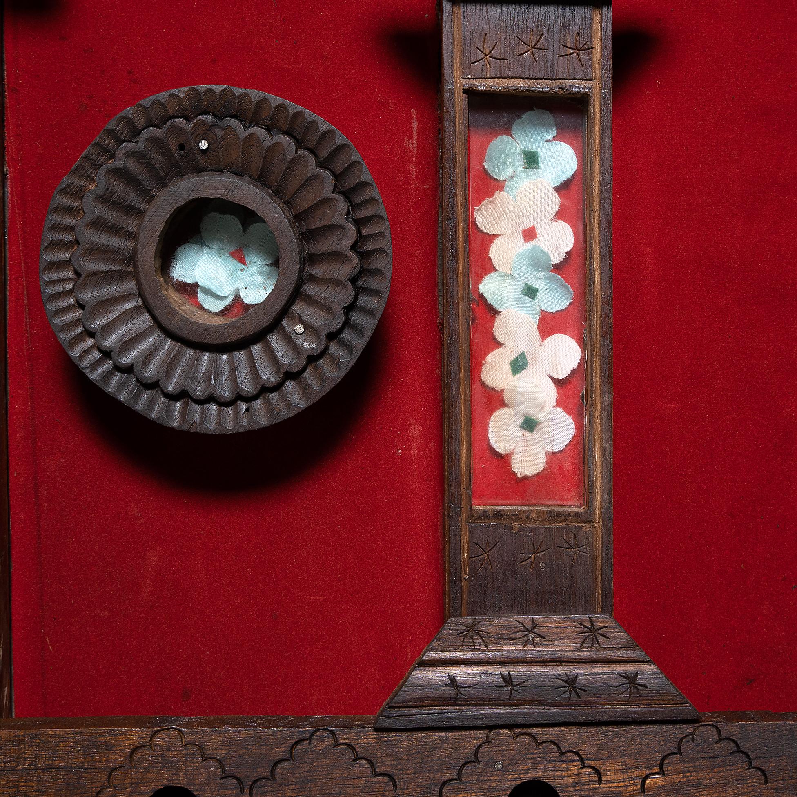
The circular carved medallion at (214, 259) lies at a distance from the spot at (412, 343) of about 7 cm.
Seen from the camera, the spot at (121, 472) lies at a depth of 44 cm.
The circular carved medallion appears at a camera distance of 42 cm.
